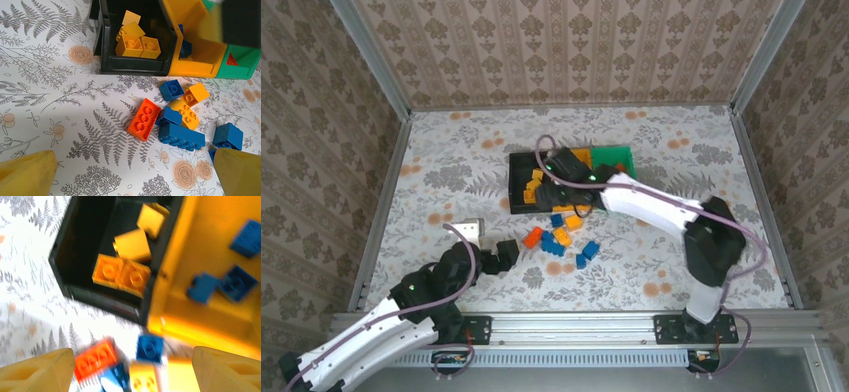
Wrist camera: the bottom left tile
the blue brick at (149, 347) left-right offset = 0.021 m right
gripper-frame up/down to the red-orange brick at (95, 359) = 0.099 m down
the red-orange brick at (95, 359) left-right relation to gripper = Left
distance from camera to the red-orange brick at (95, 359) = 0.214 m
